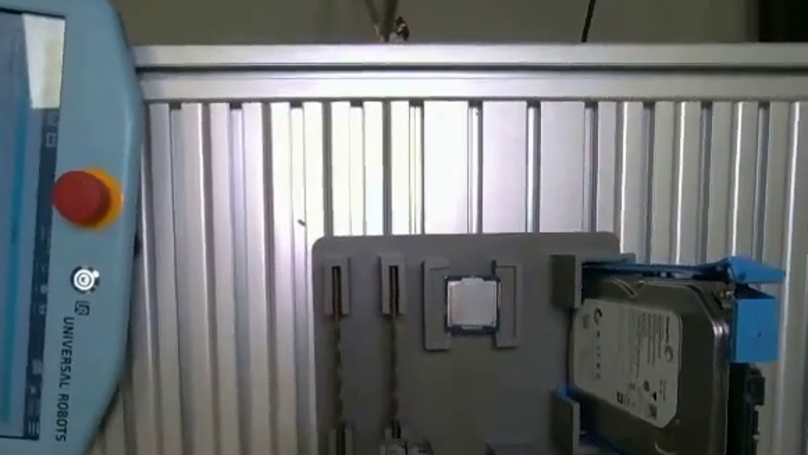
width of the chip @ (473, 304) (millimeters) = 34
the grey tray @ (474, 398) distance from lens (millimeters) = 374
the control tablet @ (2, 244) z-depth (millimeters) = 335
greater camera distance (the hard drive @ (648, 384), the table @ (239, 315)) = table
